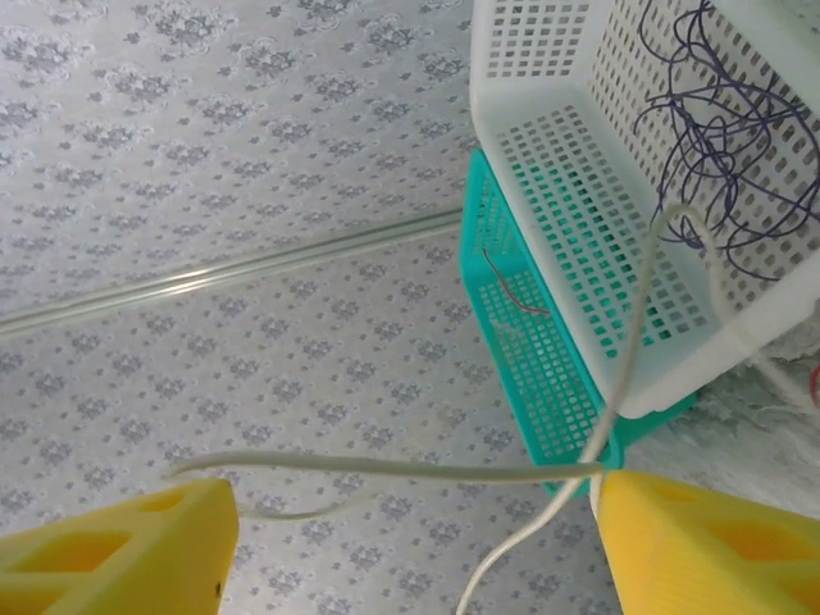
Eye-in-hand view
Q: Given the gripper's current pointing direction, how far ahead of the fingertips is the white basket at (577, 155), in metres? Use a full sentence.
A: Counting only the direction the gripper points, the white basket at (577, 155) is ahead of the jaw tips by 0.405 m.
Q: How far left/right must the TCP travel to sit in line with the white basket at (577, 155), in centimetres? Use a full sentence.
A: I need to move sideways to line up with the white basket at (577, 155), and the move is 15.3 cm right.
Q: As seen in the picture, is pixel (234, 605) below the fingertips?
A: Yes.
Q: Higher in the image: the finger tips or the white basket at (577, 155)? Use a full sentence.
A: In the image, the white basket at (577, 155) appears higher than the finger tips.
